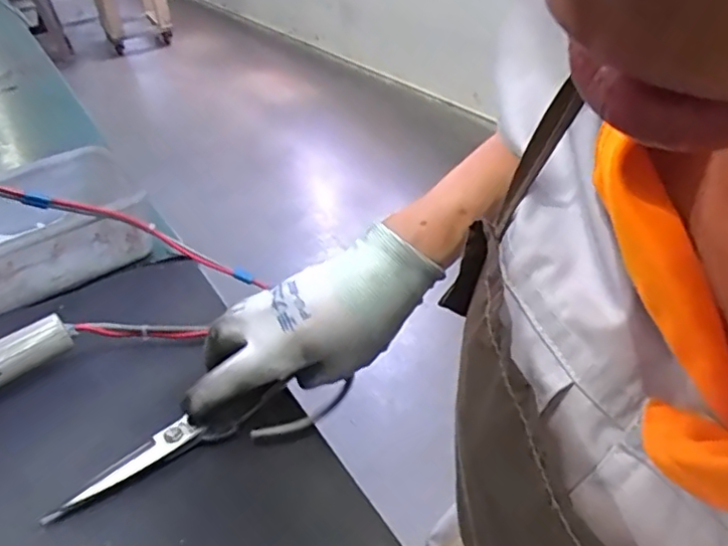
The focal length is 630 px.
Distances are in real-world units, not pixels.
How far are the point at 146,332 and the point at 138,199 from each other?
0.454 feet

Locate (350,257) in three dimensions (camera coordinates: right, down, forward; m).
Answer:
(-0.009, -0.010, 0.407)

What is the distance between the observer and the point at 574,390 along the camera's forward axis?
195 millimetres

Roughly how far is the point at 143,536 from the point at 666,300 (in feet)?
1.022

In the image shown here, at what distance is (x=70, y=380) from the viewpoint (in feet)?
1.541

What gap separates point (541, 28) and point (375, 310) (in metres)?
0.189

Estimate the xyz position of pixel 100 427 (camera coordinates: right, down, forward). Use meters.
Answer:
(-0.182, 0.107, 0.435)

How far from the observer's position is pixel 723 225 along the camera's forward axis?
17.2 centimetres

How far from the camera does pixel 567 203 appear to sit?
0.228 m

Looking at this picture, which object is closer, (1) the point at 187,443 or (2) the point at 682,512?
(2) the point at 682,512

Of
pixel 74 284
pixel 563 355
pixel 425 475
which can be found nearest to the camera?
pixel 563 355

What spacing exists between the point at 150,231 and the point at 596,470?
469 mm

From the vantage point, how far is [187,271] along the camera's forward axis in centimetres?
57.6

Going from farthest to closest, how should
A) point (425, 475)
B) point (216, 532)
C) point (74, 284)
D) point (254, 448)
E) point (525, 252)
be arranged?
point (425, 475) > point (74, 284) > point (254, 448) > point (216, 532) > point (525, 252)

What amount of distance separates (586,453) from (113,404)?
358mm

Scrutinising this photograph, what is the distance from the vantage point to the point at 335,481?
1.213ft

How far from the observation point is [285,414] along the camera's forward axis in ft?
1.343

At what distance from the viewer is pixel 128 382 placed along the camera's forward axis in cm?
46.6

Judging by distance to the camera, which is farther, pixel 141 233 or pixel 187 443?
pixel 141 233

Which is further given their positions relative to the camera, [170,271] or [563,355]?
[170,271]

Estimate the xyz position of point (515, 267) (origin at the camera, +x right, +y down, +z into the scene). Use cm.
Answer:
(5.3, -0.2, 22.3)

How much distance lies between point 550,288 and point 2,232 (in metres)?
0.602

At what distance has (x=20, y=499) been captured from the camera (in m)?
0.388
